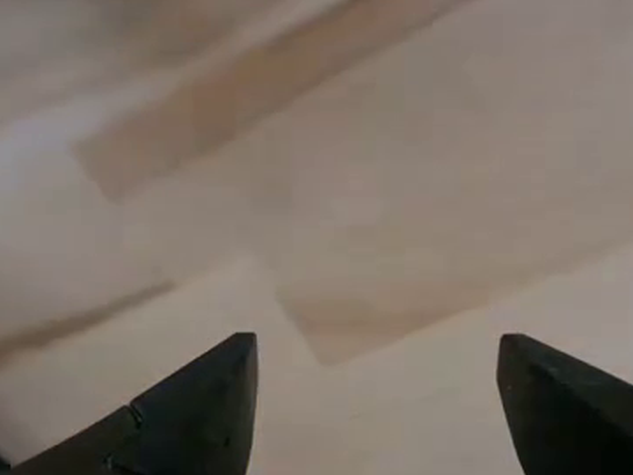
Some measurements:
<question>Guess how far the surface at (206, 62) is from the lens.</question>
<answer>Around 136 millimeters</answer>
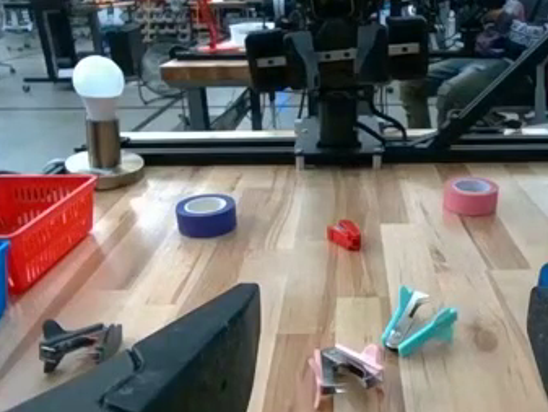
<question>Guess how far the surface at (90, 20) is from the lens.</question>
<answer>Around 4198 millimeters</answer>
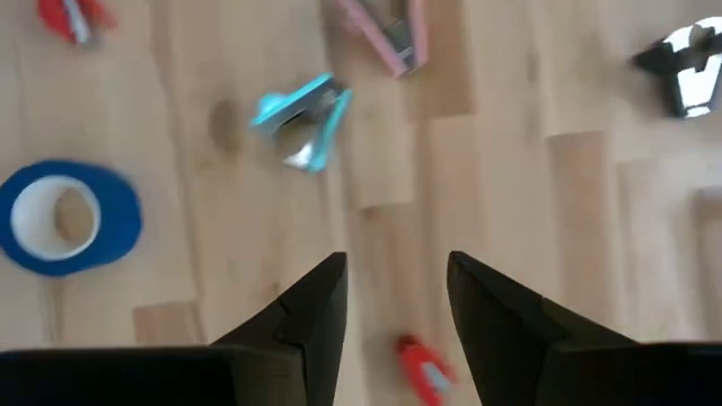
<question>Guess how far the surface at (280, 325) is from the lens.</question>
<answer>Around 64 millimeters</answer>
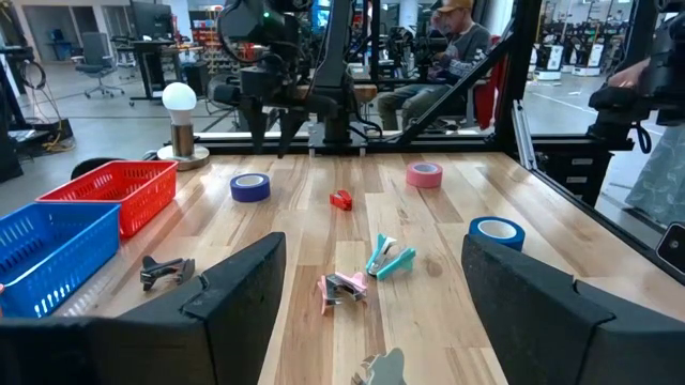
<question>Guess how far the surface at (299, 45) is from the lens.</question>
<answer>Around 520 millimeters</answer>
